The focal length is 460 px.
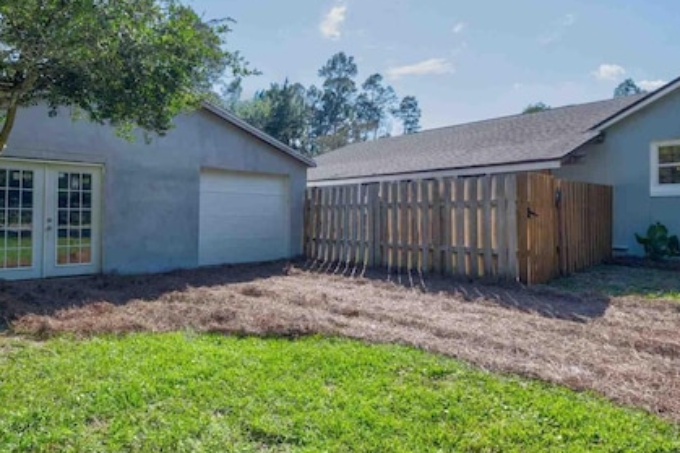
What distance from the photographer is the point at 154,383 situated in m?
3.48

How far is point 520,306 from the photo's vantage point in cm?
658

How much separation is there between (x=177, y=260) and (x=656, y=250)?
10.4 m

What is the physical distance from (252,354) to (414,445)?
6.42ft

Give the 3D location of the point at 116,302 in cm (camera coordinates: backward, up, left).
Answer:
(-638, -108, 320)

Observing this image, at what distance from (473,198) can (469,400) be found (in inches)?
236

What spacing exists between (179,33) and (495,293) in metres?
5.86

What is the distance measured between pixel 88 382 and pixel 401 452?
7.91 feet

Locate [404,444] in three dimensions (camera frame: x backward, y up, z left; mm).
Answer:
(-2731, -1228, -355)

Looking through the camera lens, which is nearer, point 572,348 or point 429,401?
point 429,401

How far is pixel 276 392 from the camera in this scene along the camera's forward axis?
3.42 metres

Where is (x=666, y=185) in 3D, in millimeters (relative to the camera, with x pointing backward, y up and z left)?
(-10956, 943, -7225)

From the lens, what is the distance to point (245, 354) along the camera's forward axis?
4241mm

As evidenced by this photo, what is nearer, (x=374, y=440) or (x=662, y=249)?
(x=374, y=440)

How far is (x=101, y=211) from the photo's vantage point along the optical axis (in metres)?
8.74

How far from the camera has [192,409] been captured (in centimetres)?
308

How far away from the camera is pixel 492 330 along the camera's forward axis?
5248mm

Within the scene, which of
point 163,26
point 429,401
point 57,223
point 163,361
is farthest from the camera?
point 57,223

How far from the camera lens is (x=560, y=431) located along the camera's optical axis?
2.96 metres

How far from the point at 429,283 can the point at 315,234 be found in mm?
4110

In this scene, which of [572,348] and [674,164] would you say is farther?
[674,164]

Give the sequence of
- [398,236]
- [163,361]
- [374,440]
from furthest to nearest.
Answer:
[398,236]
[163,361]
[374,440]

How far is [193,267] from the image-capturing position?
10.0 metres
